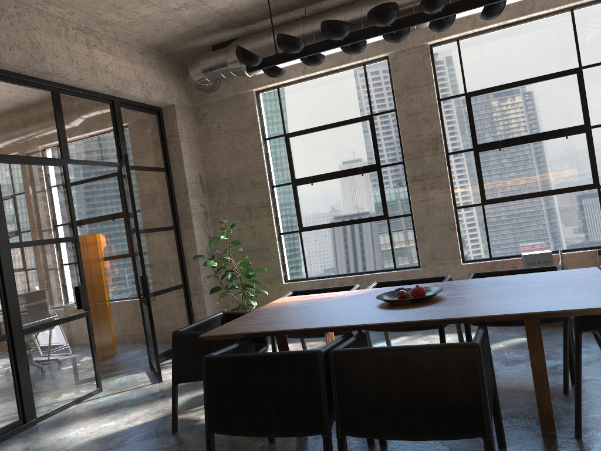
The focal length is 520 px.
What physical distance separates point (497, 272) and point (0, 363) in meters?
4.13

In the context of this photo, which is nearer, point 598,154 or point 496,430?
point 496,430

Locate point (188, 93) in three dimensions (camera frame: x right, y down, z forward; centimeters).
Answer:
(-151, -179, 703)

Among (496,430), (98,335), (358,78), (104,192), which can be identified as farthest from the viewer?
(104,192)

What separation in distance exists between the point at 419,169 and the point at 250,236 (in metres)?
2.35

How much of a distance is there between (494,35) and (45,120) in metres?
4.76

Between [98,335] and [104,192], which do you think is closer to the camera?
[98,335]

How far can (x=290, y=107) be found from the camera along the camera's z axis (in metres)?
6.65

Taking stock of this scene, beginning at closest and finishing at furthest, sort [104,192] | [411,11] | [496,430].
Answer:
[496,430] → [411,11] → [104,192]

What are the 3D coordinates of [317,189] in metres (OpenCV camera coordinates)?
(0.21, -0.45, 6.58)

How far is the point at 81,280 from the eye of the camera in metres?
5.17

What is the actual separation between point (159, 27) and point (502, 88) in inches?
153

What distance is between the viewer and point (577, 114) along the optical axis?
5453 mm

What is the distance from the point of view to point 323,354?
2532 mm

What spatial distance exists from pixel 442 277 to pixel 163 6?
3893 millimetres

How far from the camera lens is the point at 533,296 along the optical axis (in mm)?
2915

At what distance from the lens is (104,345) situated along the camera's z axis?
687cm

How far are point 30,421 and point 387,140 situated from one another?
4.64 meters

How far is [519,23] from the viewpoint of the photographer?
5.58m

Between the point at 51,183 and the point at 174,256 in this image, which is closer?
the point at 51,183

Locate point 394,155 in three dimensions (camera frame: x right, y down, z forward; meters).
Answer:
(1.11, -0.83, 6.19)

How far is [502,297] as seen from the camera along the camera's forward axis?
303 centimetres

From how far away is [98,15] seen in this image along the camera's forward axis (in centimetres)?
536
